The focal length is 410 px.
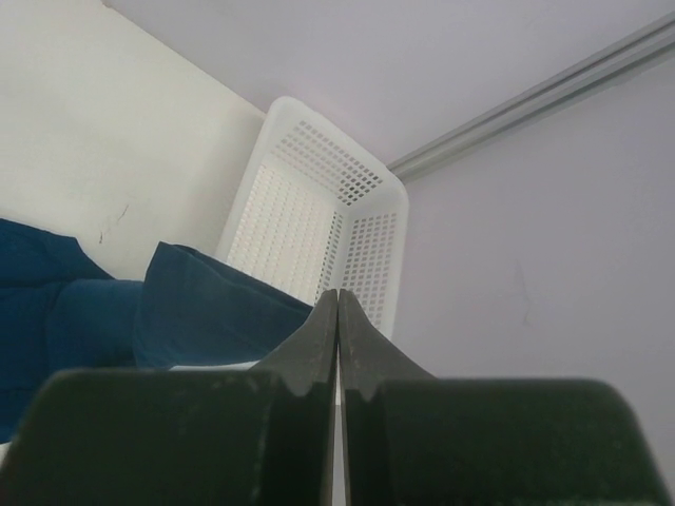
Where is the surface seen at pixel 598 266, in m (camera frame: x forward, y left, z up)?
(0.395, -0.251, -0.008)

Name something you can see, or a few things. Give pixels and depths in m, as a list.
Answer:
- white lattice basket [316,200]: 0.673 m

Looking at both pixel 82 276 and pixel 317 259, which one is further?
pixel 317 259

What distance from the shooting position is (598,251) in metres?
0.40

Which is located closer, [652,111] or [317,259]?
[652,111]

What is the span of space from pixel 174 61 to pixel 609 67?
1.777 feet

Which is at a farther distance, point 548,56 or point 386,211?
point 386,211

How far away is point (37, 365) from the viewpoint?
0.38 meters

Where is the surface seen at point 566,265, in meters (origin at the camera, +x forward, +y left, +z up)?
(0.420, -0.234, -0.007)

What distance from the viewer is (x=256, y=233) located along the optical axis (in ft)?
1.92

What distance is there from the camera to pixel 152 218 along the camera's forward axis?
496 millimetres

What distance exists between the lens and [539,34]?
1.499 ft

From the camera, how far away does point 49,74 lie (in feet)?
1.50

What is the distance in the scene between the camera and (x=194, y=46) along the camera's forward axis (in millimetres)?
556

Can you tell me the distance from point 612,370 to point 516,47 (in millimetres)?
365

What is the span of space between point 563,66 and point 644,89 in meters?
0.09

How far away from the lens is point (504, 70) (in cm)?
50.5

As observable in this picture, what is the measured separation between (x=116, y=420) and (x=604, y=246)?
460mm
